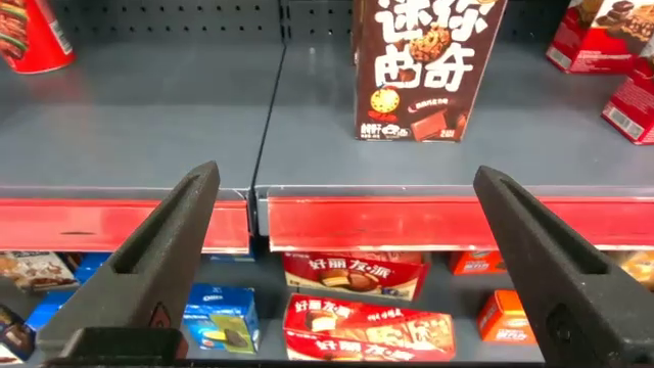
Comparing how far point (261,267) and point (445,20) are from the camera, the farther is point (261,267).
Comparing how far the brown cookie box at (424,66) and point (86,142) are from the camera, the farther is point (86,142).
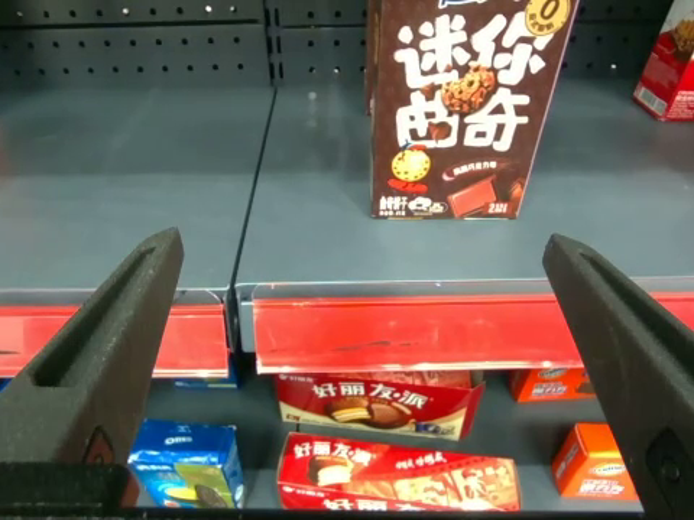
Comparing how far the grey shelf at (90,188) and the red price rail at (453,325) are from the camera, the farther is the grey shelf.
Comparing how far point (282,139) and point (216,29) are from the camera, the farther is point (216,29).
